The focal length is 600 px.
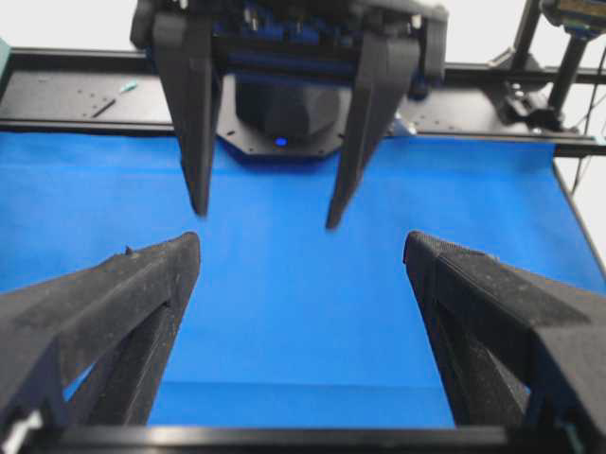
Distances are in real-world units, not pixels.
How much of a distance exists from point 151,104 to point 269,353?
39.6 centimetres

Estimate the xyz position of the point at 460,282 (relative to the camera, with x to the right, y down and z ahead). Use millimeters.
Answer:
(34, 12, 121)

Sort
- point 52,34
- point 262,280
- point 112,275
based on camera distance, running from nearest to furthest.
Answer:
point 112,275
point 262,280
point 52,34

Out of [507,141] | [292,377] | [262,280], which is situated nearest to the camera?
[292,377]

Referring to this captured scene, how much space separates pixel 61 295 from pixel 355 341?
0.42m

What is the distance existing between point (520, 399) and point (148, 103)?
70.1cm

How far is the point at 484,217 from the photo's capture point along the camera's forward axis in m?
0.63

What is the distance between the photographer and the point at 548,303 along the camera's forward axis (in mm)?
103

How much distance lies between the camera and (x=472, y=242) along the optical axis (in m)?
0.60

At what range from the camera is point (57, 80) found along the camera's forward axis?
78.9 cm

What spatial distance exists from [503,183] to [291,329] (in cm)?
31.1

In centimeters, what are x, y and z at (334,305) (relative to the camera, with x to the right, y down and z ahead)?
(3.8, 7.4, 54.0)

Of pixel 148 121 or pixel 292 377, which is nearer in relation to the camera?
pixel 292 377

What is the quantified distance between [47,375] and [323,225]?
52.6 cm

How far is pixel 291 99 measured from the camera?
0.65 m

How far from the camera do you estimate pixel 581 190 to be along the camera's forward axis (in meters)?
0.68

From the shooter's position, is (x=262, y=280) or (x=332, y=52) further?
(x=262, y=280)

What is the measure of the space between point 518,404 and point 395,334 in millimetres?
405

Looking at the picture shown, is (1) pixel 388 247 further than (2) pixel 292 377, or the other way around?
(1) pixel 388 247

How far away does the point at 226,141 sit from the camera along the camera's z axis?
0.67 metres

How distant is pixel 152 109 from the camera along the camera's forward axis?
2.464 feet

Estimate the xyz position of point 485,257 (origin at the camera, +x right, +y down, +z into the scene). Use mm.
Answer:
(43, 8, 134)

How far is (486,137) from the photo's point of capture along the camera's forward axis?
0.70m
